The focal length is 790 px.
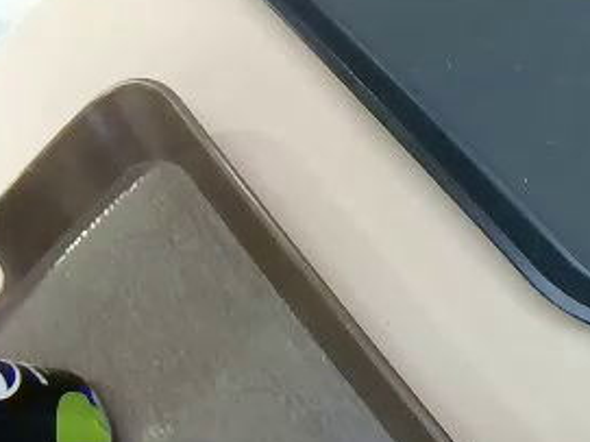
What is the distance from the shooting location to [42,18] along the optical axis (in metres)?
0.341

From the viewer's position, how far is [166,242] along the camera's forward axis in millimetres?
285

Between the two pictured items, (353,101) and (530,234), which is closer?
(530,234)

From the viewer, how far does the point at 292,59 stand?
11.31 inches

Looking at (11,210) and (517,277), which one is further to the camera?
(11,210)

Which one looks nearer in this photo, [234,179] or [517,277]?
[517,277]

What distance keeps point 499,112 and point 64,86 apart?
0.596 feet

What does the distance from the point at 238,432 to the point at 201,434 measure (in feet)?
0.047

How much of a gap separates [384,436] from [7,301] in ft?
0.538

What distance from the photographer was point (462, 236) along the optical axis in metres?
0.249

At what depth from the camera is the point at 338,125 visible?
274 millimetres

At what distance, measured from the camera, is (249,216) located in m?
0.273

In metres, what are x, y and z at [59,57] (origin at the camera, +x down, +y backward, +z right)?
(-0.072, -0.331, -0.103)

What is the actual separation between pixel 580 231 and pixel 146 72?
17.7 cm

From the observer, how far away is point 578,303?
0.745 ft

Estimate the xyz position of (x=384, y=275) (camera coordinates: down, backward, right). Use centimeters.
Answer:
(1.8, -25.6, 2.9)

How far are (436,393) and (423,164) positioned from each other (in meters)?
0.074

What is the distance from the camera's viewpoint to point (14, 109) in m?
0.334

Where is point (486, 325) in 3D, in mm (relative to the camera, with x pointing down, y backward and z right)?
(32, -240, 60)

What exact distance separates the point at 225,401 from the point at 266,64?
0.402ft

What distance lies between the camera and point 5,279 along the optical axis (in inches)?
12.13

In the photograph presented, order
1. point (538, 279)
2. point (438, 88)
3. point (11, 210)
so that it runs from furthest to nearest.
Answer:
1. point (11, 210)
2. point (438, 88)
3. point (538, 279)

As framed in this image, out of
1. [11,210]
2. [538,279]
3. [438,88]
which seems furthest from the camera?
[11,210]
